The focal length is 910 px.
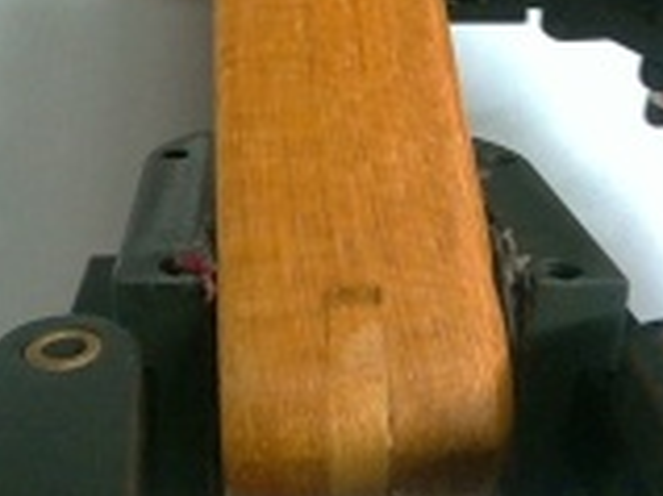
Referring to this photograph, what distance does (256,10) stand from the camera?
9.1cm

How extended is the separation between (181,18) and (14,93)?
0.181ft

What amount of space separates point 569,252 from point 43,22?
5.62 inches

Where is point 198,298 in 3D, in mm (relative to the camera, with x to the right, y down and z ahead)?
(-12, 4, 81)

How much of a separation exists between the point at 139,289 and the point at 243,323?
1.1cm

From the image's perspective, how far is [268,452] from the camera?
0.239ft

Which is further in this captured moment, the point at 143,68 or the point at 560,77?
the point at 560,77

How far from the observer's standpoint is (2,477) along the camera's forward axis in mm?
60

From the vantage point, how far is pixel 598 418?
0.08 m

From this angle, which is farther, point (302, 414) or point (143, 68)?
point (143, 68)

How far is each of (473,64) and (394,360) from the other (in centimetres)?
24.3

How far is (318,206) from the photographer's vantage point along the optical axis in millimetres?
81

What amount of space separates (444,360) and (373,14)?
0.04 meters

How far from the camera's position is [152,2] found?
0.21 metres

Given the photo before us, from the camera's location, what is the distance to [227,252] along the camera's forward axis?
0.08 meters

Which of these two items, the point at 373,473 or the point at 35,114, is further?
the point at 35,114

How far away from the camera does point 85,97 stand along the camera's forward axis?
0.625 ft

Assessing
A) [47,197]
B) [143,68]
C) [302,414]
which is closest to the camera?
[302,414]

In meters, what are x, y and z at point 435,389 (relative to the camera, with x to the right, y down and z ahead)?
(0.008, 0.011, 0.074)

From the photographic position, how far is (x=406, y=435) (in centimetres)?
7.4

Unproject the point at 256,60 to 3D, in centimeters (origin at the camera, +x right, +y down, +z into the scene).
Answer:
(-0.8, -1.9, 8.8)

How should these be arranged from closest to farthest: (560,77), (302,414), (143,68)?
(302,414) < (143,68) < (560,77)
